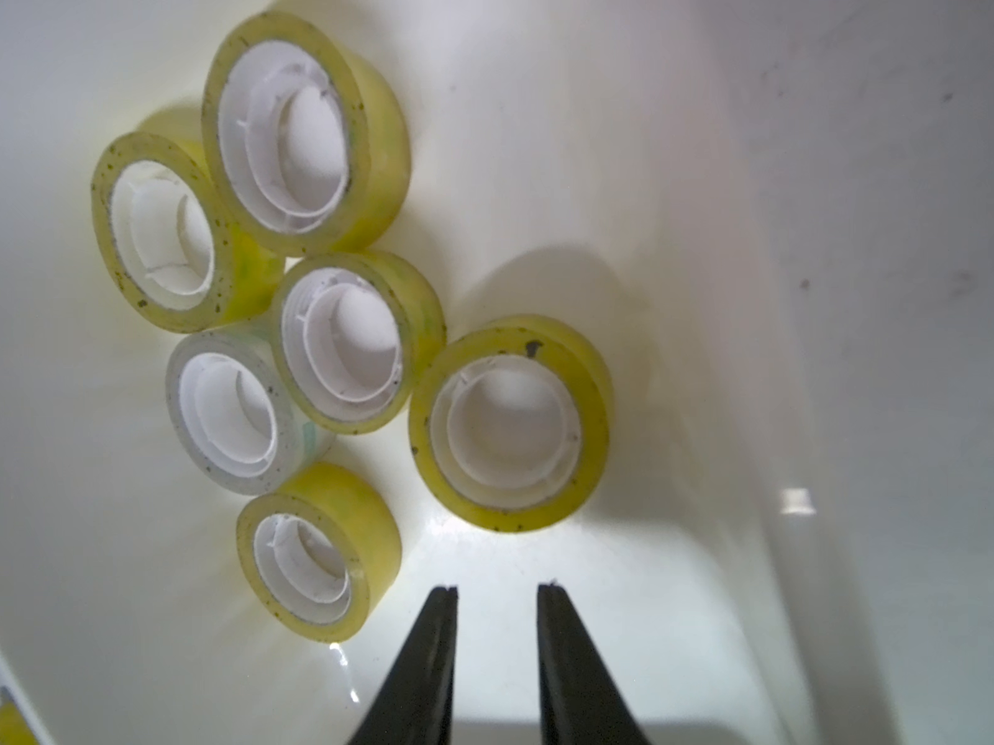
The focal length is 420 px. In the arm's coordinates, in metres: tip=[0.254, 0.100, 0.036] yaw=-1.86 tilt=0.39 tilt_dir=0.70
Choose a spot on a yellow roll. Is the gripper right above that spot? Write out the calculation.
Yellow roll: pixel (348, 544)
Spot straight below the gripper: (523, 533)
Offset right in the image ≈ -0.046 m
Offset up in the image ≈ -0.001 m
Image right, in the arm's axes = (cos(yaw), sin(yaw)) = (cos(-1.86), sin(-1.86)) = (-0.285, -0.958)
Image up, in the arm's axes = (-sin(yaw), cos(yaw)) = (0.958, -0.285)
Move = offset right × image right + offset up × image up = -0.046 × (-0.285, -0.958) + (-0.001) × (0.958, -0.285) = (0.012, 0.044) m
Goal = tip + move = (0.254, 0.100) + (0.012, 0.044) = (0.266, 0.144) m
Length of the move = √(0.012² + 0.044²) = 0.046 m
Lined up (within 0.02 m)? 0.046 ≥ 0.02, so no
